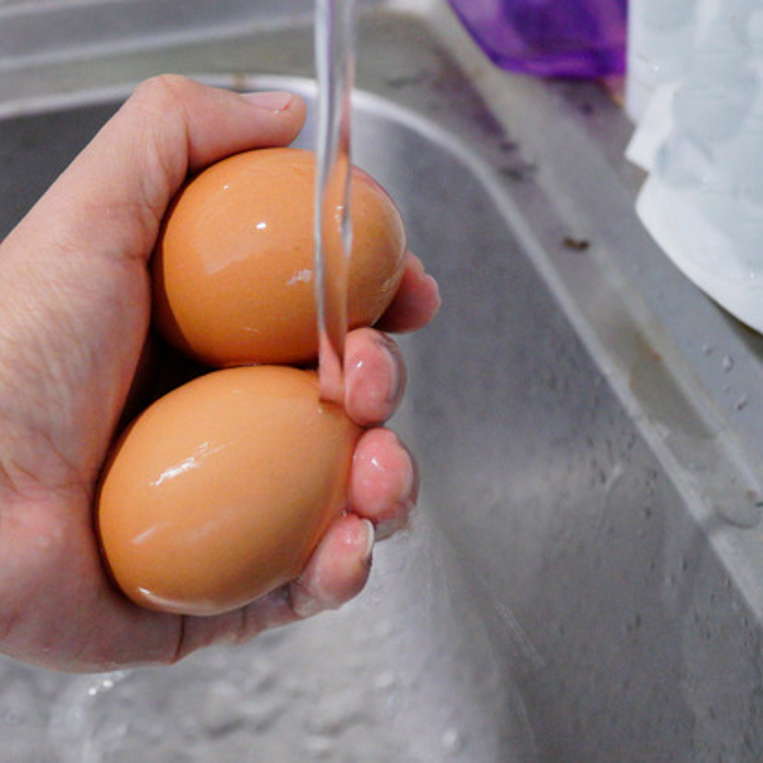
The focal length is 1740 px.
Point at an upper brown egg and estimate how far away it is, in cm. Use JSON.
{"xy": [264, 260], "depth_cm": 34.1}
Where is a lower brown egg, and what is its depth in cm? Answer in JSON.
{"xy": [223, 489], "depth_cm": 32.7}
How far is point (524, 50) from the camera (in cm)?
44.7
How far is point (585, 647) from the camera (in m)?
0.379
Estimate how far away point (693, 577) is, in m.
0.354
